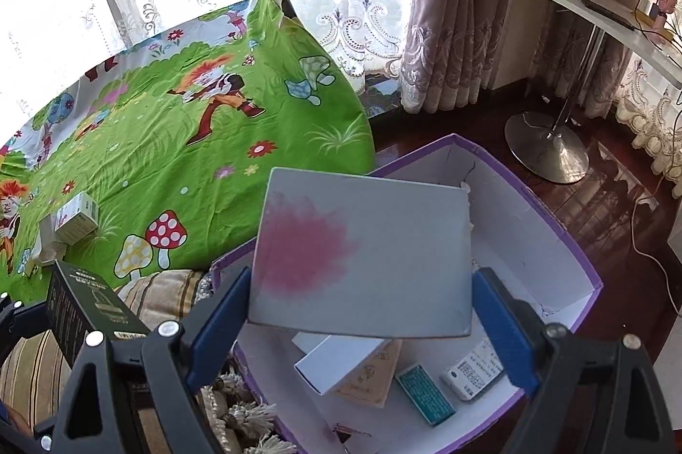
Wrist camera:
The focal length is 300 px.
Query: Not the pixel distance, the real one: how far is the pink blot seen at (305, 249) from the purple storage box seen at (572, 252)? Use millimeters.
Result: roughly 270 millimeters
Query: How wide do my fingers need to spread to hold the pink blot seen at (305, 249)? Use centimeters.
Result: Best guess: 3.6 centimeters.
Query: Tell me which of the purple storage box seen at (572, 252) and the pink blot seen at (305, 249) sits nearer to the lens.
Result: The pink blot is closer.
